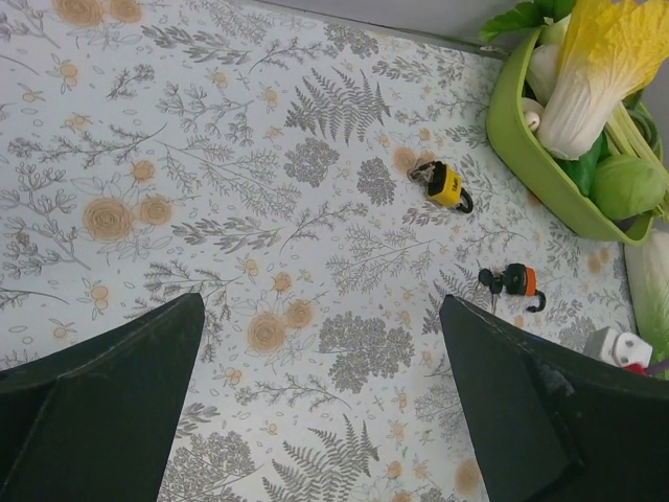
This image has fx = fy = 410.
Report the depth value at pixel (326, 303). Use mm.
around 453 mm
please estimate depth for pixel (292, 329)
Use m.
around 0.430 m
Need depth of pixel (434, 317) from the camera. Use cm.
around 52.3 cm
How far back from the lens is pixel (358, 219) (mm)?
around 489 mm
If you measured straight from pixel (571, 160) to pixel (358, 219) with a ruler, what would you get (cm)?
around 33.1 cm
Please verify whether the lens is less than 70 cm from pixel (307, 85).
yes
